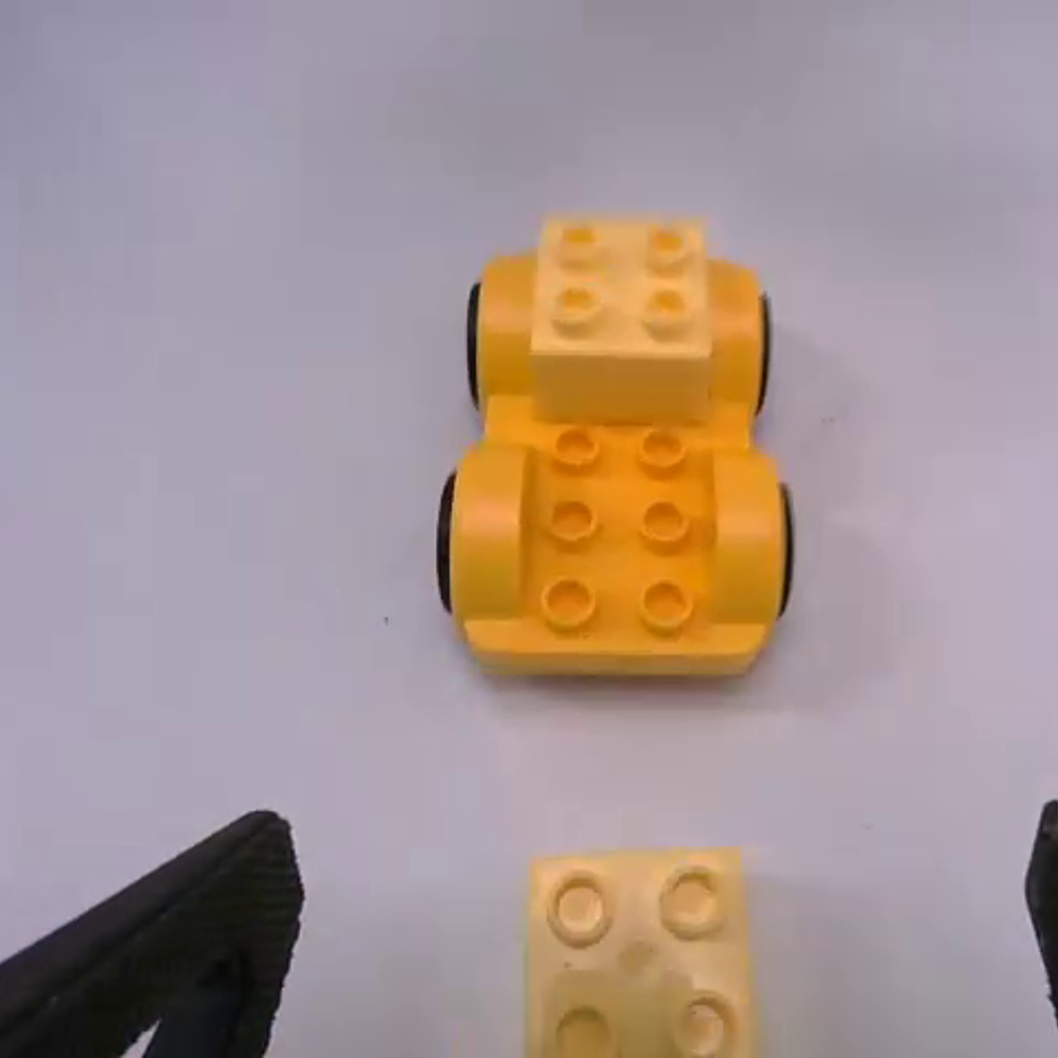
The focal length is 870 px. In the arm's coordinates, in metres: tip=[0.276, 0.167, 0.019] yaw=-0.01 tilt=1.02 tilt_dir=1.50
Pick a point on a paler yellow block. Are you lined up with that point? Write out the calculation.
Paler yellow block: pixel (640, 935)
Spot straight below the gripper: (639, 913)
Offset right in the picture: about 0.001 m
Offset up in the picture: about -0.003 m
Picture right, in the arm's axes = (cos(yaw), sin(yaw)) = (cos(-0.01), sin(-0.01)) = (1.000, -0.010)
Picture up, in the arm's axes = (-sin(yaw), cos(yaw)) = (0.010, 1.000)
Move = offset right * picture right + offset up * picture up = 0.001 * (1.000, -0.010) + (-0.003) * (0.010, 1.000) = (0.001, -0.003) m
Target = tip + move = (0.276, 0.167) + (0.001, -0.003) = (0.277, 0.164) m
Length of the move = sqrt(0.001^2 + (-0.003)^2) = 0.003 m
Lined up (within 0.02 m)? 0.003 < 0.02, so yes
